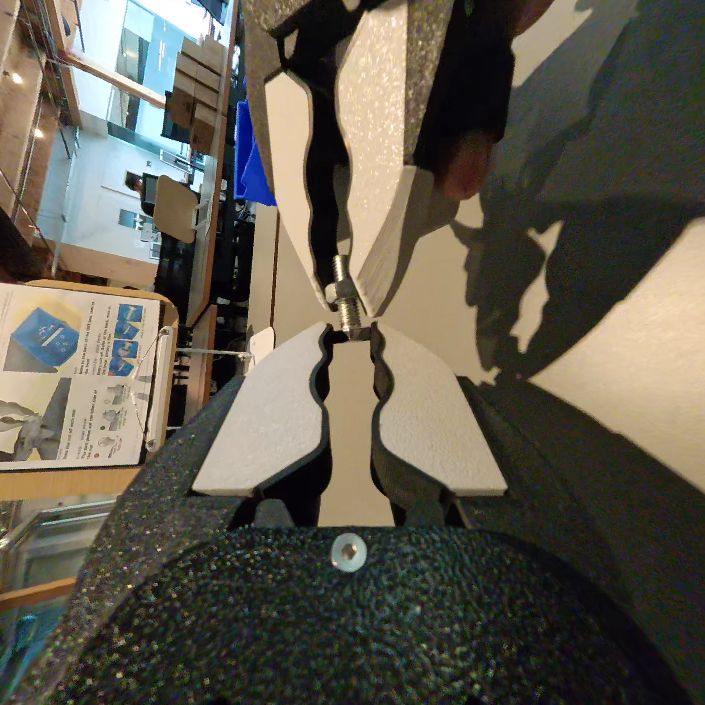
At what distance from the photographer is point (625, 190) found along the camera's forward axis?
142mm

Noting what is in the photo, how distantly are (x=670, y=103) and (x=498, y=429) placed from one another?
0.176m

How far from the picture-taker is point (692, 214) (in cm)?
12.3

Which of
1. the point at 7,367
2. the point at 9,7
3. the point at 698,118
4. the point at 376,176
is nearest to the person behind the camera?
the point at 376,176

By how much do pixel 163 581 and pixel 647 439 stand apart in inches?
6.89

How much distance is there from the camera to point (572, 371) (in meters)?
0.152

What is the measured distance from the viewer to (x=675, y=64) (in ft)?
0.434

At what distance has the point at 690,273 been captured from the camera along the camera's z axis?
12.1 centimetres

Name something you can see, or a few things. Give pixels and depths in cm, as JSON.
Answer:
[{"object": "stand", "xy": [76, 381], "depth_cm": 47.6}, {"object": "grey table", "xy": [610, 324], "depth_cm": 14.1}, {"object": "steel bolt", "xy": [349, 314], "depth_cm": 12.2}, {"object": "hex nut", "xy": [339, 292], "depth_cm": 12.2}]

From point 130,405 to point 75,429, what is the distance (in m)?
0.077

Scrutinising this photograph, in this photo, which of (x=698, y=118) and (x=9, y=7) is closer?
(x=698, y=118)

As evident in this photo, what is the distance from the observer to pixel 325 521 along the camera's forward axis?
326 mm

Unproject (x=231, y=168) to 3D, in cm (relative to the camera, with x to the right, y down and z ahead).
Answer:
(-78.2, -118.4, 190.6)

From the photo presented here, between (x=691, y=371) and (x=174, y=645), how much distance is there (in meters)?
0.181

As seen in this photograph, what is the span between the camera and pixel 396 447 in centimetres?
7.3

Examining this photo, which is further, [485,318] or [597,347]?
[485,318]

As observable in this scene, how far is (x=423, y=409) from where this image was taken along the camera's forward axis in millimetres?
84

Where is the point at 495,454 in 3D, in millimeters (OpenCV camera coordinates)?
(35, 25, 72)
